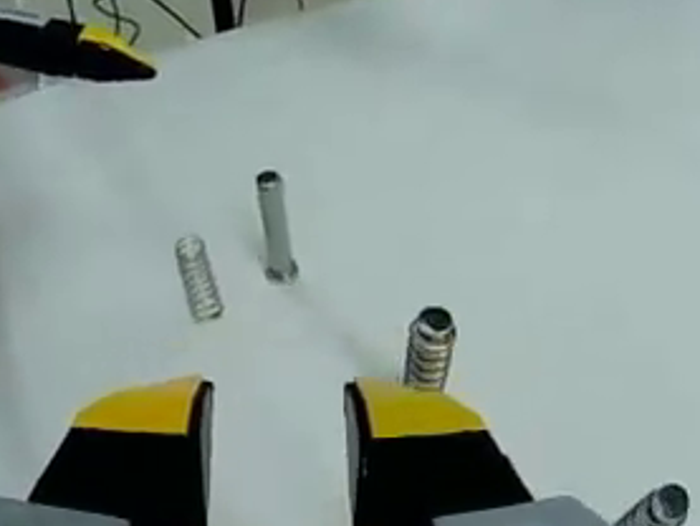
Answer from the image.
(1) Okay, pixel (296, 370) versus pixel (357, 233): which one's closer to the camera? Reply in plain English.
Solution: Pixel (296, 370) is closest.
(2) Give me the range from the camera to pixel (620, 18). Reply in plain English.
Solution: 26.6 in, roughly.
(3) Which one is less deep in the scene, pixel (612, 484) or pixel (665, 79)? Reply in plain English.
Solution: Pixel (612, 484), by the look of it.
